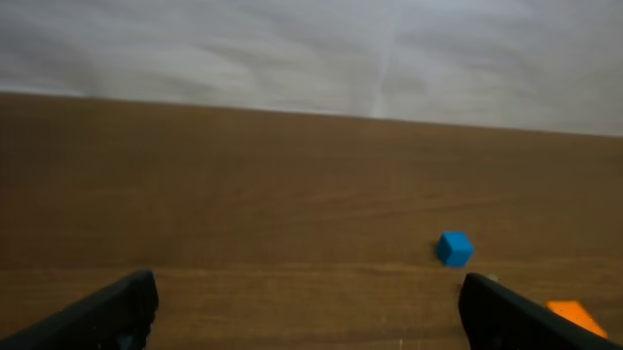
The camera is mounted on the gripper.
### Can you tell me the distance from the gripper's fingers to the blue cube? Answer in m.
It measures 0.294 m.

